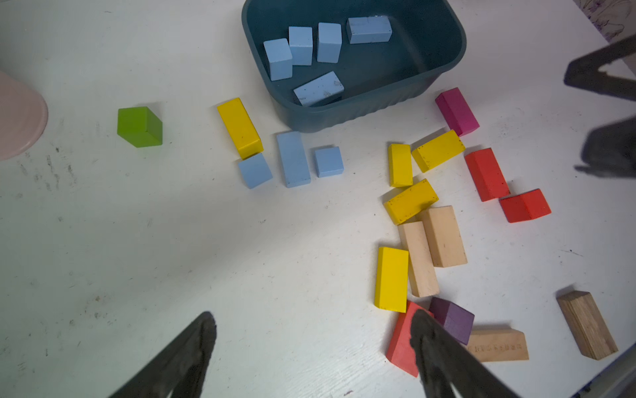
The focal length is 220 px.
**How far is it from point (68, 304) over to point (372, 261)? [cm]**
31.4 cm.

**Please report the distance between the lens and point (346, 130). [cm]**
29.4 cm.

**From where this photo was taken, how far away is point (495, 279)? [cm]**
26.4 cm.

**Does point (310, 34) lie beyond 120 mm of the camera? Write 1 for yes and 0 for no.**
1

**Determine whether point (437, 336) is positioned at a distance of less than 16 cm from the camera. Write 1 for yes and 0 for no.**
1

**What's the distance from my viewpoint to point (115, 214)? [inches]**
9.6 in.

